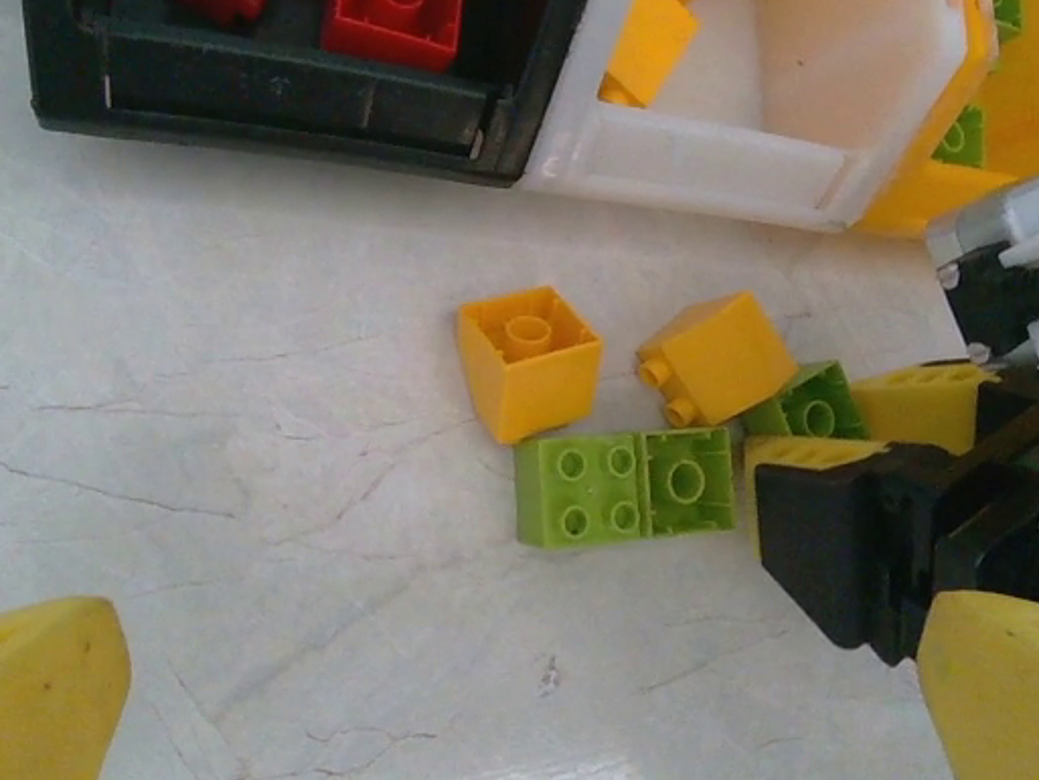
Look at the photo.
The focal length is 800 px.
If the yellow brick at column 717, row 359 must end up exactly halfway across the photo, which way does it travel, right or left?
1: right
2: left
=> 2
If this photo were rotated 180 degrees, which would then sit nearer the bottom edge, the green lego at column 578, row 481 or the yellow brick at column 717, row 359?
1: the yellow brick
2: the green lego
=> 1
